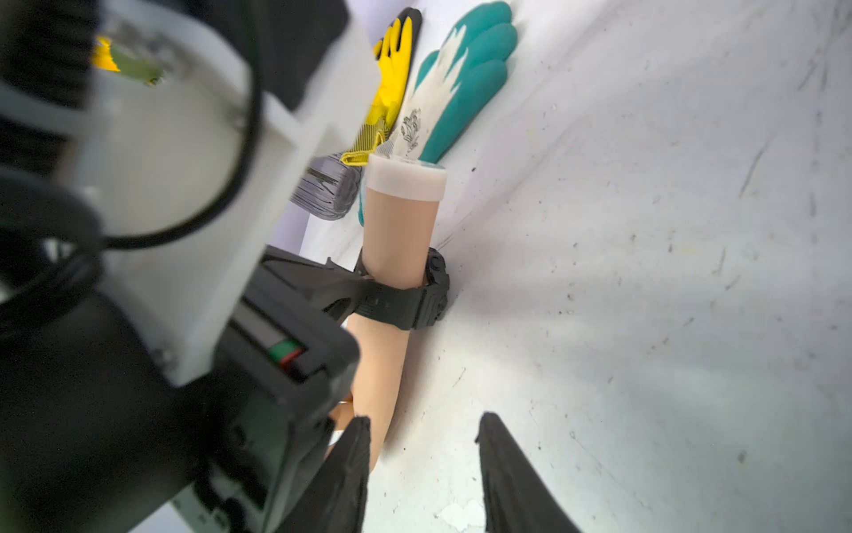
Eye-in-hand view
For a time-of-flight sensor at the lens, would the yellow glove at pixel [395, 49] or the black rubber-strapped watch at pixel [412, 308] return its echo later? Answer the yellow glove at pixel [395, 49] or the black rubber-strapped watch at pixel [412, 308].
The yellow glove.
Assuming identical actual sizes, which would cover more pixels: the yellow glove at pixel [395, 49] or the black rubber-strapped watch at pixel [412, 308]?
The black rubber-strapped watch.
